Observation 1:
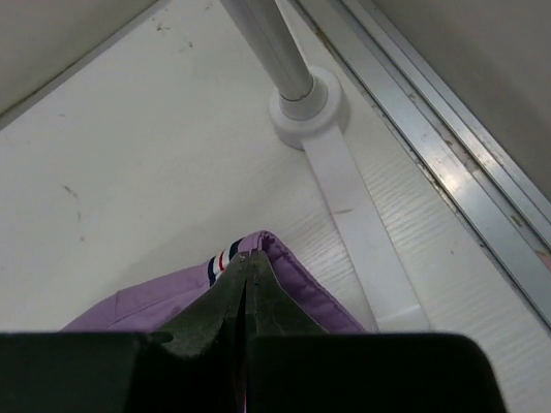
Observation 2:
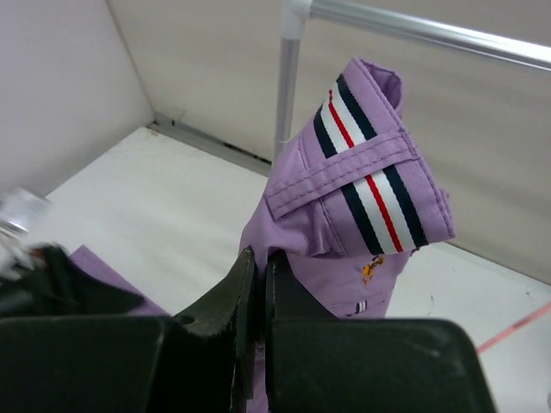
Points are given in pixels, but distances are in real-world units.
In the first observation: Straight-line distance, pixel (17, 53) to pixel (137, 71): 135 mm.
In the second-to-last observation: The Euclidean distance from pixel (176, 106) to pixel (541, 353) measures 324 mm.
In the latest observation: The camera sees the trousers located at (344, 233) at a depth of 120 mm.
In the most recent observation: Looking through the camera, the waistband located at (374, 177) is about 114 mm away.
